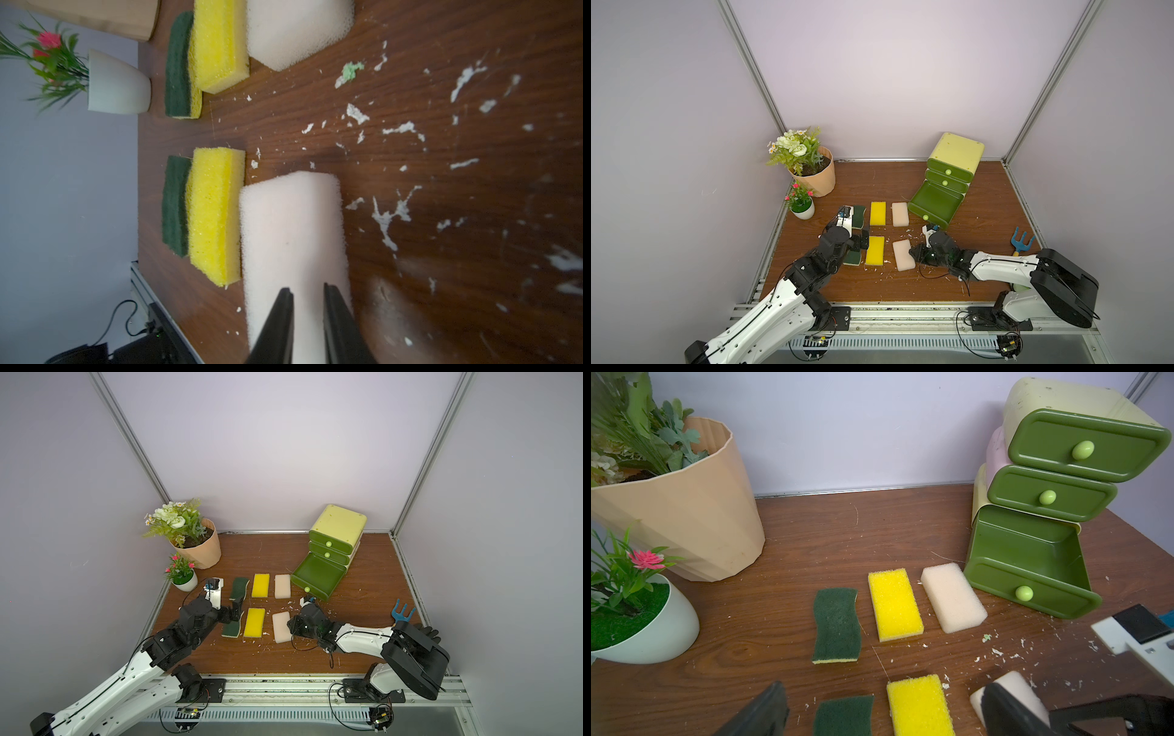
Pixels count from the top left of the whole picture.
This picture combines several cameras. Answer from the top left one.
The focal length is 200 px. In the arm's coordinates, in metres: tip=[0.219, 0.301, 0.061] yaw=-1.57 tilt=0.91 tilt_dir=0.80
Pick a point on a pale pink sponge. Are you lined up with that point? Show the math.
Pale pink sponge: at (293, 226)
Spot straight below the gripper: (306, 295)
Gap right in the image ≈ -0.009 m
Gap up in the image ≈ 0.030 m
Image right, in the arm's axes = (cos(yaw), sin(yaw)) = (cos(-1.57), sin(-1.57)) = (0.001, -1.000)
Image up, in the arm's axes = (-sin(yaw), cos(yaw)) = (1.000, 0.001)
Move = gap right × image right + gap up × image up = -0.009 × (0.001, -1.000) + 0.030 × (1.000, 0.001) = (0.030, 0.009) m
New position = tip + move = (0.219, 0.301) + (0.030, 0.009) = (0.249, 0.310) m
Length of the move = √(0.030² + 0.009²) = 0.031 m
Lined up (within 0.02 m)? 0.031 ≥ 0.02, so no
